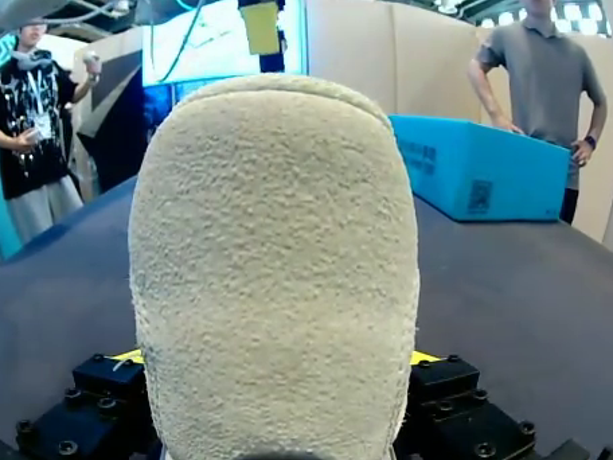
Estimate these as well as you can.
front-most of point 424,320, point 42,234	point 424,320
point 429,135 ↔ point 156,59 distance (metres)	1.78
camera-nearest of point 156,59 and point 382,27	point 156,59
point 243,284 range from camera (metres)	0.05
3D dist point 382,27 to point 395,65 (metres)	0.31
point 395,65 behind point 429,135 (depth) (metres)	1.32
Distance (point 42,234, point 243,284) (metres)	0.47
